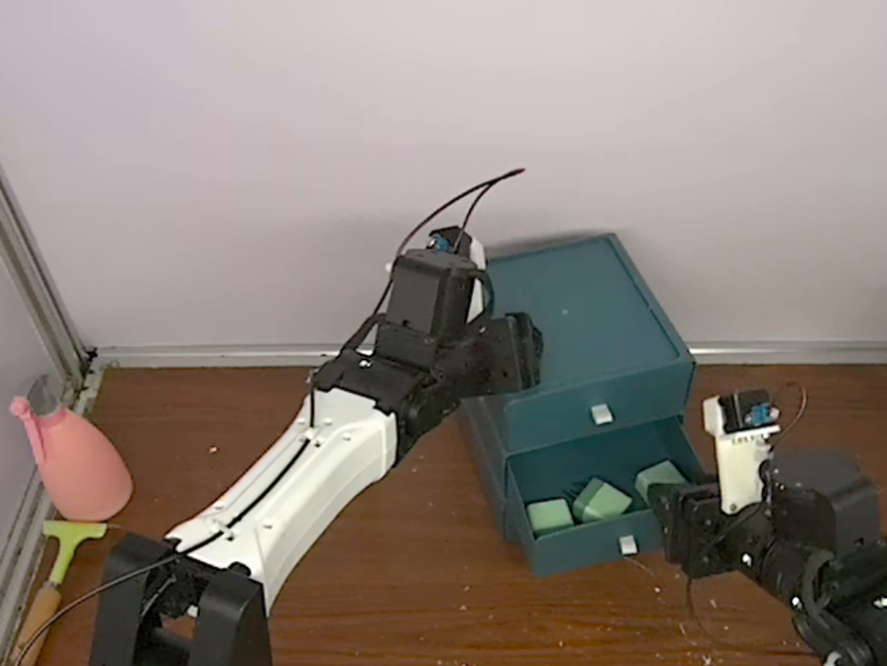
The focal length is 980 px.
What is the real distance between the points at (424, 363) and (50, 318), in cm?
66.7
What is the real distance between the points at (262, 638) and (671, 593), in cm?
56.7
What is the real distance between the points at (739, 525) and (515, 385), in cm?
23.3
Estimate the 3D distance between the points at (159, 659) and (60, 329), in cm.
77.9
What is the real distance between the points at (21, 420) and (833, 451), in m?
0.739
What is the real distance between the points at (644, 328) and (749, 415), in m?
0.248
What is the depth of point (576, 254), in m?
1.027
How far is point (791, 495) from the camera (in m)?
0.644
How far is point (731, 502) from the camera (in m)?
0.752
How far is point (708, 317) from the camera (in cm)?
133.8
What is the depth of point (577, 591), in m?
1.019
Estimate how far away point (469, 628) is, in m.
1.001
